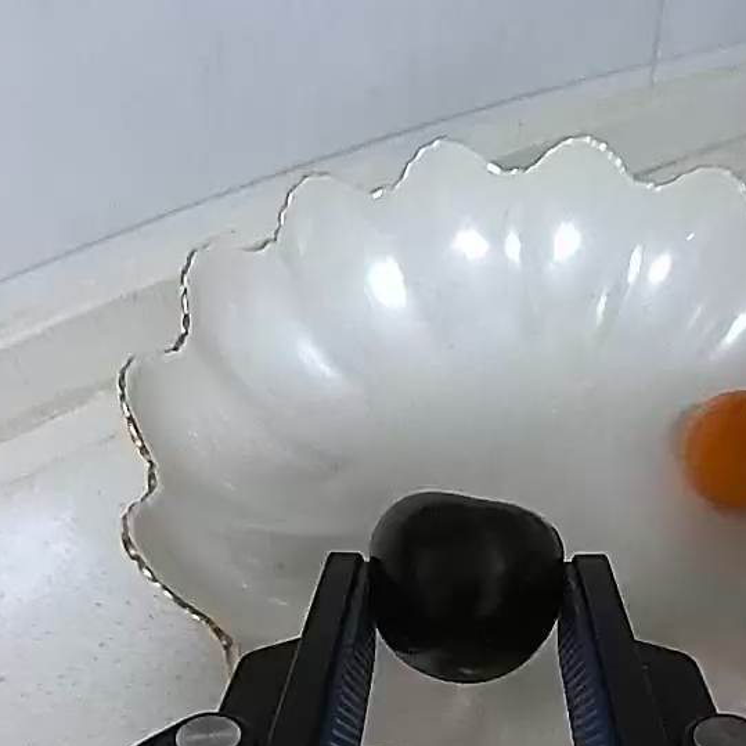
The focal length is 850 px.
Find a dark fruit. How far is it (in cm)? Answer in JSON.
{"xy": [462, 580], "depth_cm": 11.0}
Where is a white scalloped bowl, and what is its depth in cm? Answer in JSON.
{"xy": [516, 337], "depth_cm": 36.4}
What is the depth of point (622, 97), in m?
0.455
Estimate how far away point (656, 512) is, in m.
0.301
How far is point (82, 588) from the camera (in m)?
0.280
